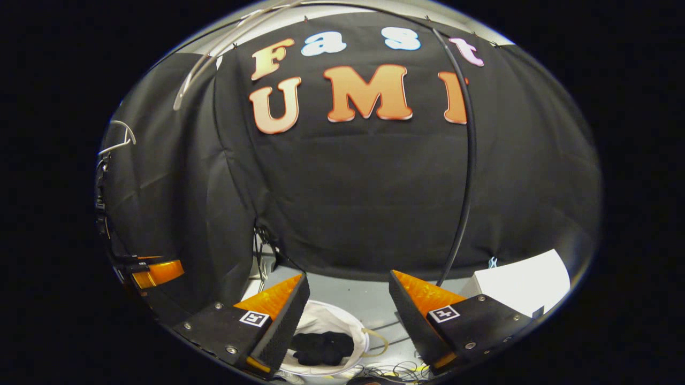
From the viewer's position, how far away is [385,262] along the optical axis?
107.4 cm

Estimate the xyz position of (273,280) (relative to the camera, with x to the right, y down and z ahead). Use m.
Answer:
(-0.569, 0.767, 1.136)

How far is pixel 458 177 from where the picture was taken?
2.344 feet

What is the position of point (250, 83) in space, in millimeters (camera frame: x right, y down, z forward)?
(-558, -768, 679)

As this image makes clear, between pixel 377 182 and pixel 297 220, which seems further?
pixel 297 220

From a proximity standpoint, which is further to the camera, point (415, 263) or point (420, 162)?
point (415, 263)

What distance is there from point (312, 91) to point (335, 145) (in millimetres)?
340

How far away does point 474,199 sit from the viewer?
0.737 meters

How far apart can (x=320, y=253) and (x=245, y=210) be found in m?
0.640

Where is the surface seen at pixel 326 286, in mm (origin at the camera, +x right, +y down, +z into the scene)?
(-130, 771, 1124)

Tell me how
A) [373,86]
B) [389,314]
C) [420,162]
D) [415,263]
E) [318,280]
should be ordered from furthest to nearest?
1. [318,280]
2. [415,263]
3. [389,314]
4. [420,162]
5. [373,86]

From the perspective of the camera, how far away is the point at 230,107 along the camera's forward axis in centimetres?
75.9

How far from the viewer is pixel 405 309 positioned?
0.309 feet

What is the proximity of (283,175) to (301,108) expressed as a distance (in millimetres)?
428

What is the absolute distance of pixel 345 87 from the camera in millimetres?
630

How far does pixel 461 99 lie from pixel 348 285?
1505 millimetres

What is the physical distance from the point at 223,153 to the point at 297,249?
94.5 centimetres

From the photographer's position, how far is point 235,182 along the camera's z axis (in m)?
0.976

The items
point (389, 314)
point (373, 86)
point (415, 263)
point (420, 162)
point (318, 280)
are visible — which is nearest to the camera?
point (373, 86)

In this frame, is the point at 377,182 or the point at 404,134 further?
the point at 377,182

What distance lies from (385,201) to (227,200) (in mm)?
986

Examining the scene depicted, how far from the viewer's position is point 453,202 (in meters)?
0.780

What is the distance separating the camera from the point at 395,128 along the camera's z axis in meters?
0.682
